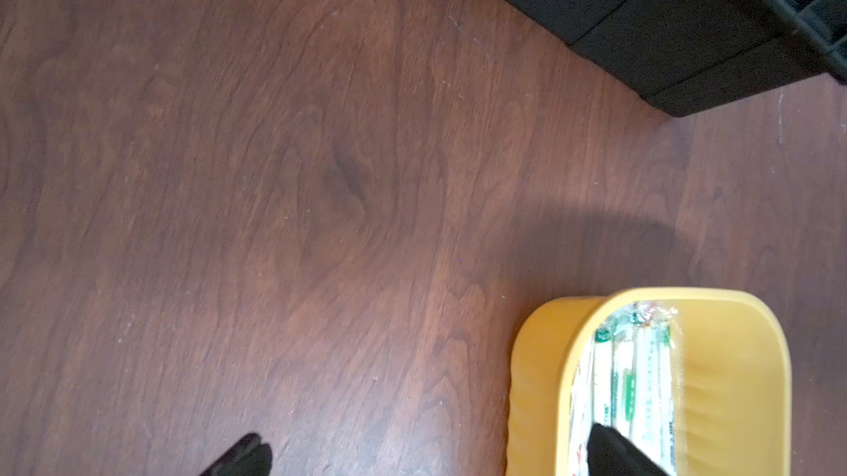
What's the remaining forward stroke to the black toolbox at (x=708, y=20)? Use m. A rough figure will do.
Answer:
Something like 0.14 metres.
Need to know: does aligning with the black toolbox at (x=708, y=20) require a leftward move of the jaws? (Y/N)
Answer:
N
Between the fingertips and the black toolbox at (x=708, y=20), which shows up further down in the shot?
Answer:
The fingertips are further down in the shot.
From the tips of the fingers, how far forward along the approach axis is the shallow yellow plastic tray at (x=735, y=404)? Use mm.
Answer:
Still 92 millimetres.
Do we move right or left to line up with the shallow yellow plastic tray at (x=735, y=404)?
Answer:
Hmm, right.
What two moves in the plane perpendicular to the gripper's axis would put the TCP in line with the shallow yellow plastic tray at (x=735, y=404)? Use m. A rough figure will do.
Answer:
Shift 0.20 metres to the right and 0.10 metres down.
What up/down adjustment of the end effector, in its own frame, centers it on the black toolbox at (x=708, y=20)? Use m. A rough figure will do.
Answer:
The up/down move of the end effector in its own frame that lines it up with the black toolbox at (x=708, y=20) is 0.11 metres up.
